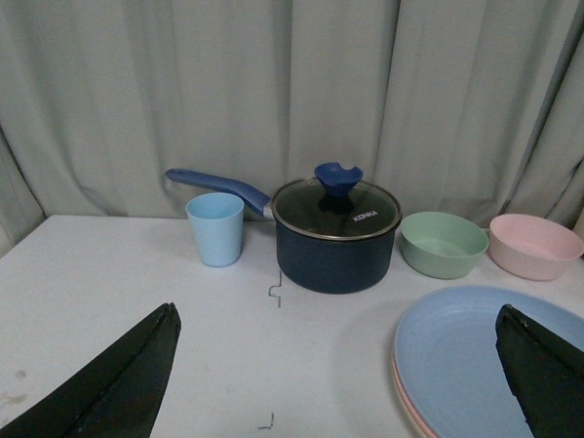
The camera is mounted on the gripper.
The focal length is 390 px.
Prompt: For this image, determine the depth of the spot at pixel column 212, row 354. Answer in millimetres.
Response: Estimated at 409 mm.

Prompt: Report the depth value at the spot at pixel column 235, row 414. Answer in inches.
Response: 13.8 in or so.

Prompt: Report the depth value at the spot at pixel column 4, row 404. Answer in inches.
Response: 14.1 in, roughly.

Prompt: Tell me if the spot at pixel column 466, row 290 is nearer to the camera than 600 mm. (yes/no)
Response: Yes

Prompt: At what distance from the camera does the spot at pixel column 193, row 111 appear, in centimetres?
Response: Approximately 53.0 cm.

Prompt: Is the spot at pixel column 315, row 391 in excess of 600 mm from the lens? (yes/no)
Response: No

